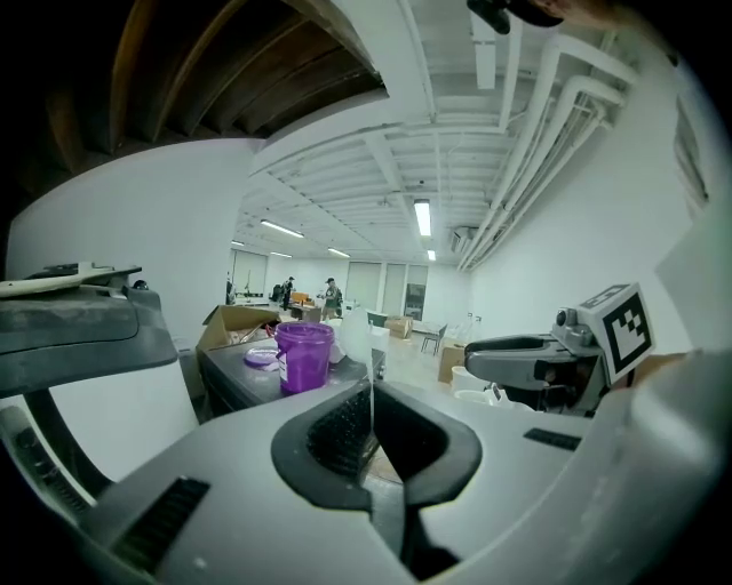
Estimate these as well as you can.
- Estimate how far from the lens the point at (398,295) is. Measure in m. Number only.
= 5.11
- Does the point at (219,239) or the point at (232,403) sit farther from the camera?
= point at (219,239)
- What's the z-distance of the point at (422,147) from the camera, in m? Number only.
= 1.40
